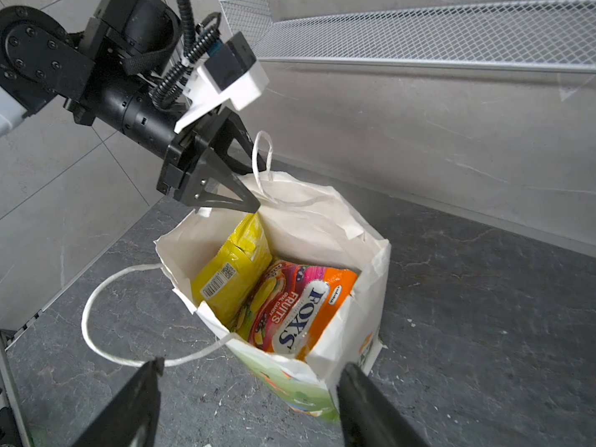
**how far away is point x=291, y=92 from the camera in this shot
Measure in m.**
0.603

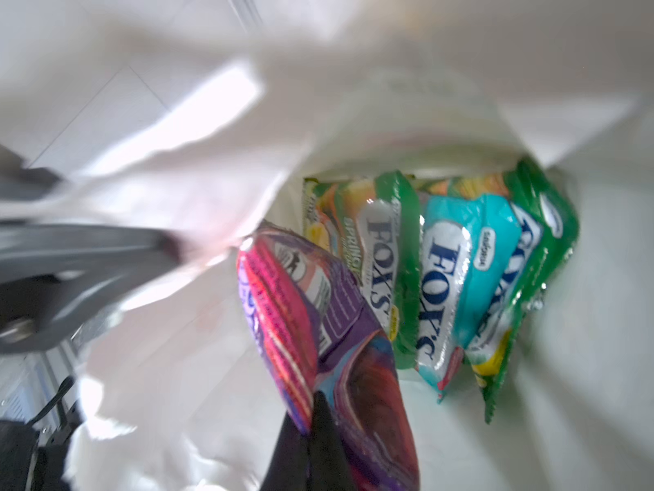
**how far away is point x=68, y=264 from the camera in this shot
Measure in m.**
0.066

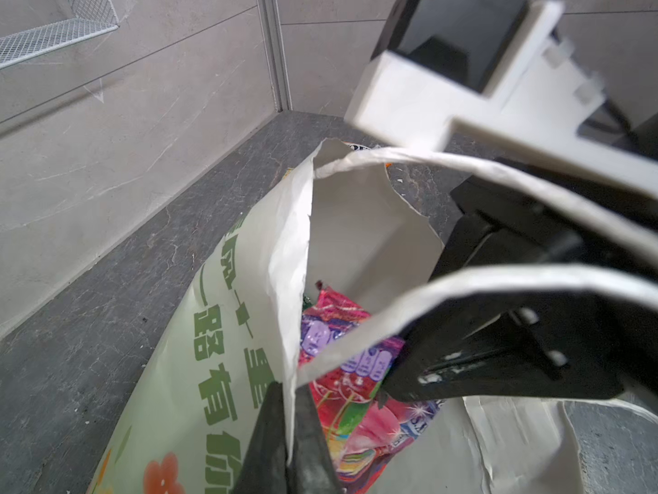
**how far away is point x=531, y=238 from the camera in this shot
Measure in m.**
0.109

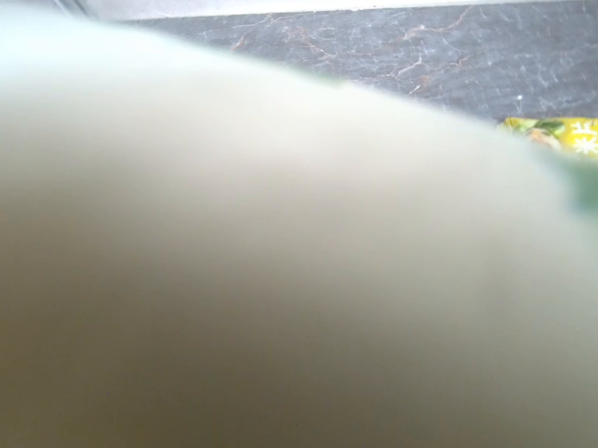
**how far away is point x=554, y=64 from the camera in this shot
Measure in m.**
0.311

